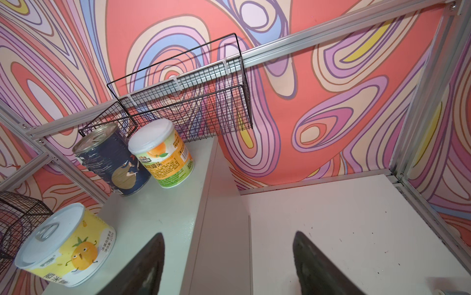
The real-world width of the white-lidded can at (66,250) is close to 9.5 cm.
